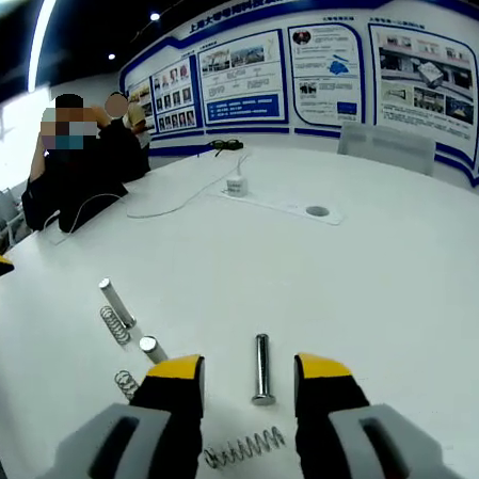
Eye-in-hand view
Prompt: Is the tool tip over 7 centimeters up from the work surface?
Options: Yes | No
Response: No

